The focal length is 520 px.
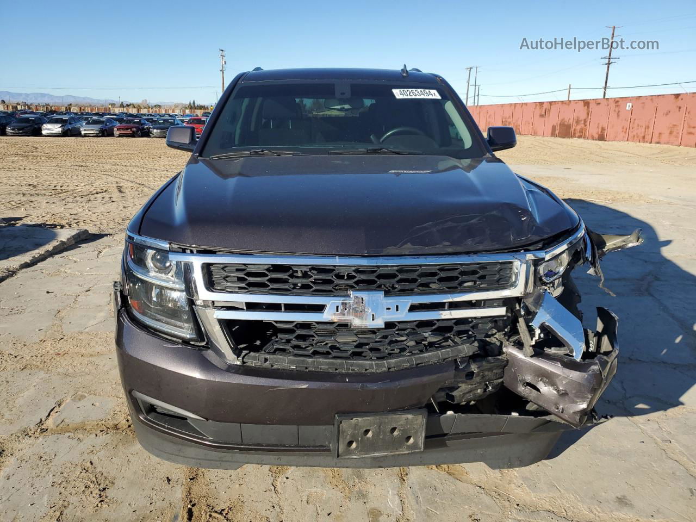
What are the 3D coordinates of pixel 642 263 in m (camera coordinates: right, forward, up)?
(3.14, 5.50, -0.03)

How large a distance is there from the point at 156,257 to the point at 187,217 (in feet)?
0.62

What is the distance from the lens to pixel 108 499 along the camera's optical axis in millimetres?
2221

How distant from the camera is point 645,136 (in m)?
29.5

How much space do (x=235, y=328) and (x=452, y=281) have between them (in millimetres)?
817

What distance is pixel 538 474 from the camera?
2.42 meters

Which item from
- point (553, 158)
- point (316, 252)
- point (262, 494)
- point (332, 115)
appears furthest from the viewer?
point (553, 158)

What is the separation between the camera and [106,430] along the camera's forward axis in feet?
8.82

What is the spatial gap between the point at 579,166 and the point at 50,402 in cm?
1774

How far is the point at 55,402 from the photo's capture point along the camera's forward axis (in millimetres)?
2930

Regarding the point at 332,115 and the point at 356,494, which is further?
the point at 332,115

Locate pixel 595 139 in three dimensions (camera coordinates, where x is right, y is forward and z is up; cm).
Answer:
(1630, 3412, 801)

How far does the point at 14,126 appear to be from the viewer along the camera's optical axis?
31078 mm

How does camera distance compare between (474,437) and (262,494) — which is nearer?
(474,437)

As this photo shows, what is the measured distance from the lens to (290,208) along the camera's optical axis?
79.1 inches

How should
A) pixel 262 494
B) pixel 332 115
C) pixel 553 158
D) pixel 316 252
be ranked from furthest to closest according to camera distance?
pixel 553 158 → pixel 332 115 → pixel 262 494 → pixel 316 252

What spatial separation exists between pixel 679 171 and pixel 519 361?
17693 millimetres

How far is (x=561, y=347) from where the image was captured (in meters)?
1.93

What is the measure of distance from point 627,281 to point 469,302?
3.69m

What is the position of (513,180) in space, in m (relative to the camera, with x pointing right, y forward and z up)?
(0.80, 2.50, 0.39)

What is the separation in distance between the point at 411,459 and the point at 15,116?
41249 millimetres

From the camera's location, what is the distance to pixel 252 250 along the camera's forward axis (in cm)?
183
